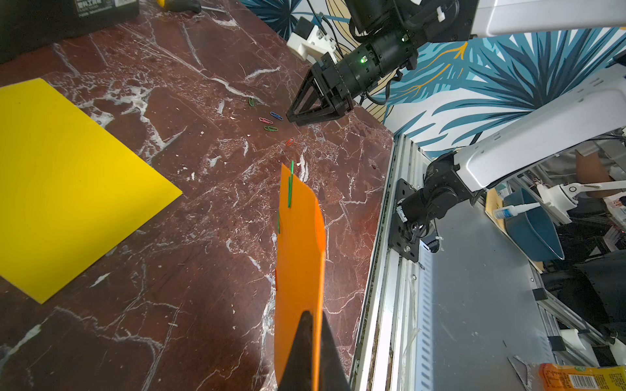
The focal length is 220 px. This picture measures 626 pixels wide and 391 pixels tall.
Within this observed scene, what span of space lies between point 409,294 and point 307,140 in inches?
13.35

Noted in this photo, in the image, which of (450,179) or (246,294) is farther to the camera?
(450,179)

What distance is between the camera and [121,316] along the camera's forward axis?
0.680 feet

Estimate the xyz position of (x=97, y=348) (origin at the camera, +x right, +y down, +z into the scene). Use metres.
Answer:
(-0.188, 0.126, 0.191)

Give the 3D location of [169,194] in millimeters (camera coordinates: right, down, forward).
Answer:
(-182, 0, 279)

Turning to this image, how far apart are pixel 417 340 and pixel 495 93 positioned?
23.10 inches

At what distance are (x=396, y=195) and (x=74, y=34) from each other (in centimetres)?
61.2

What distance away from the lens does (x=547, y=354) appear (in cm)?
50.1

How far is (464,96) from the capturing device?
1.924 feet

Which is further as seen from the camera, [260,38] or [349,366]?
[260,38]

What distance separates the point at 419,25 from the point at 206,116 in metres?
0.332

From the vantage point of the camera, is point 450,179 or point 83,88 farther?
point 450,179

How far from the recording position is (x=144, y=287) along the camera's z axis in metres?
0.225

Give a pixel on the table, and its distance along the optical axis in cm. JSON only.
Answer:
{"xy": [189, 332], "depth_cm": 22.6}

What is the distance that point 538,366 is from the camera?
18.37 inches

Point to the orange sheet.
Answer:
(300, 257)

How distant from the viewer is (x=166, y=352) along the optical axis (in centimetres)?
21.1

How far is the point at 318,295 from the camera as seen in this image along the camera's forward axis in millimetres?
76

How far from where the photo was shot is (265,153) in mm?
388
